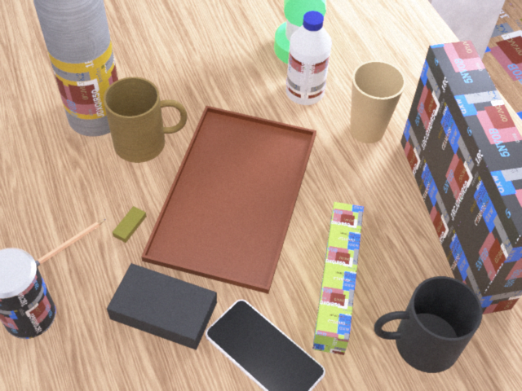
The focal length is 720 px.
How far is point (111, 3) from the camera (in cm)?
127.4
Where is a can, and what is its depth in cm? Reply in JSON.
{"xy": [24, 296], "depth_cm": 82.5}
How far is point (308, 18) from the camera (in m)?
1.041
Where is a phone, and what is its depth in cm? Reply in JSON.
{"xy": [263, 350], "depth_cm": 90.1}
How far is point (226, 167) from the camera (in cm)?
107.0
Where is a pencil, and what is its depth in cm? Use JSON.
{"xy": [68, 243], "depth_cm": 98.3}
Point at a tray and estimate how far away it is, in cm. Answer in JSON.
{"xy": [232, 199], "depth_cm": 103.7}
